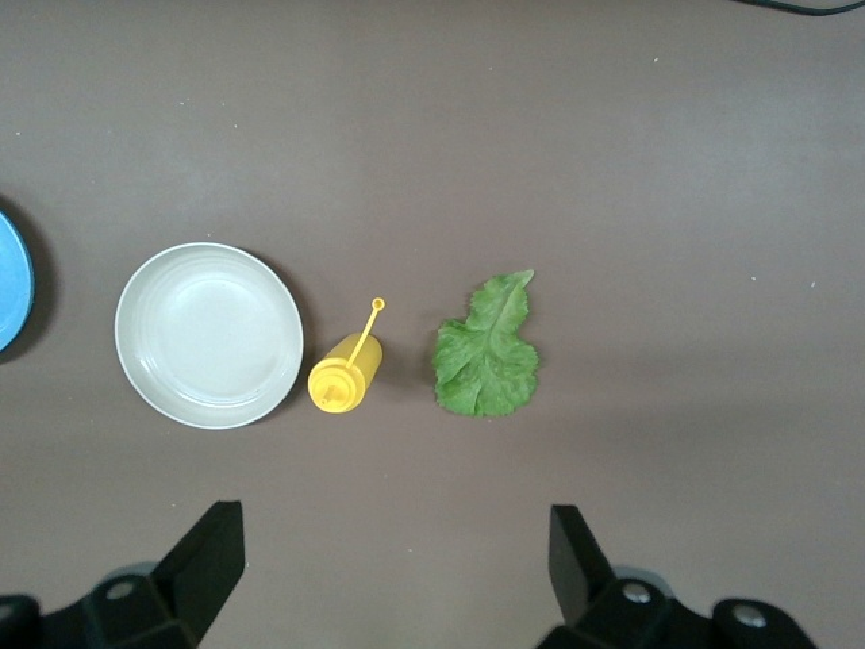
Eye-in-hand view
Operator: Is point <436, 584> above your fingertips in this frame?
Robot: No.
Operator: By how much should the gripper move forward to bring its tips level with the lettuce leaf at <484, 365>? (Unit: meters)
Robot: Looks like 0.391 m.
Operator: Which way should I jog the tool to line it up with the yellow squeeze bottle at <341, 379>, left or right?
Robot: Confirmed: left.
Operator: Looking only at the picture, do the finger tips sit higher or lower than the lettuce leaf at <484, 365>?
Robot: The finger tips are lower in the picture.
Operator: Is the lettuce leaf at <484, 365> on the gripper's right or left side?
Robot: The answer is right.
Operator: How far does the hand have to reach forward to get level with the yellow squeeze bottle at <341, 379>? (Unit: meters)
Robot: 0.254 m more.
